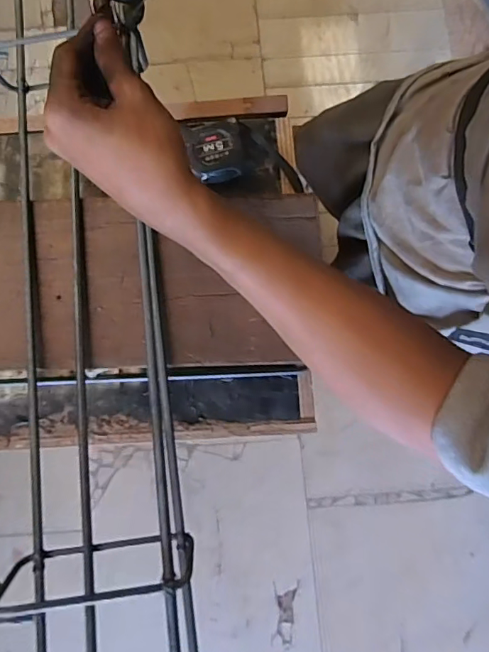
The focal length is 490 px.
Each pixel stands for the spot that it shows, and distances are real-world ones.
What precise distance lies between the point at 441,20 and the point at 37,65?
1362mm

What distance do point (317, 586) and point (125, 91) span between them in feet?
4.907

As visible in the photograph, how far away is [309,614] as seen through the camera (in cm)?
151.3

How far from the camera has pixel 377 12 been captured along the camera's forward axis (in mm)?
1450

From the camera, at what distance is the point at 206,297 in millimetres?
381

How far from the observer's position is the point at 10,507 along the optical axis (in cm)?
145.3

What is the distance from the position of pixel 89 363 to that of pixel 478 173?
1.045 feet

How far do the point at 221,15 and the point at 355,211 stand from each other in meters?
1.260

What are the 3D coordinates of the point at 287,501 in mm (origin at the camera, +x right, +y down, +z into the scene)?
(107, 454, 1570)

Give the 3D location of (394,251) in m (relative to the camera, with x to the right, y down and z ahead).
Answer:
(0.150, -0.088, 0.509)

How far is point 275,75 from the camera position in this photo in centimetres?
146.0

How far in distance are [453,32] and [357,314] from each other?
1781 millimetres

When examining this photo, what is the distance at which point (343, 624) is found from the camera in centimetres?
151.4

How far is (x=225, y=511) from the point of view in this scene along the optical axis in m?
1.517

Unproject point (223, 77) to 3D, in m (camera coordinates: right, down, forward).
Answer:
(-0.071, -0.820, 1.431)

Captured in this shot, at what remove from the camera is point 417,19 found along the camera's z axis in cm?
146.5

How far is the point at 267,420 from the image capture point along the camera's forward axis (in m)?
0.544
